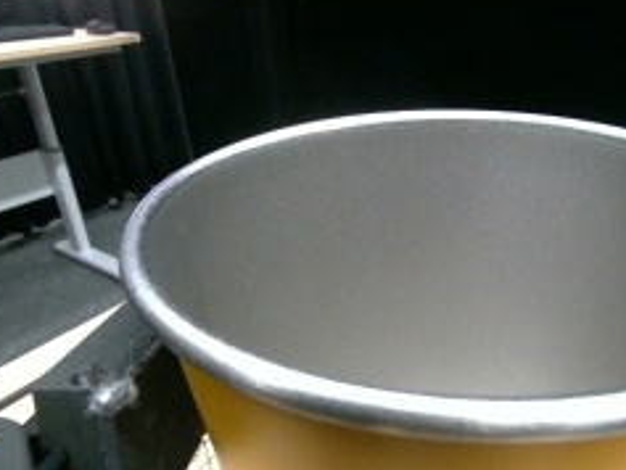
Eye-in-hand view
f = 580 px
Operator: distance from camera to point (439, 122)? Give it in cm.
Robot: 9.4 centimetres.
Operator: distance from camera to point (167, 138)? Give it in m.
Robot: 2.597 metres.
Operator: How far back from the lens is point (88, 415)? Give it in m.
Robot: 0.064 metres.
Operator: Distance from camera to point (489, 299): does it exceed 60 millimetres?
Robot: Yes.
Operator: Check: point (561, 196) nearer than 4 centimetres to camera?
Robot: No.
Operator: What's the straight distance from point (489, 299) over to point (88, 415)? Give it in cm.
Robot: 7.2 centimetres.
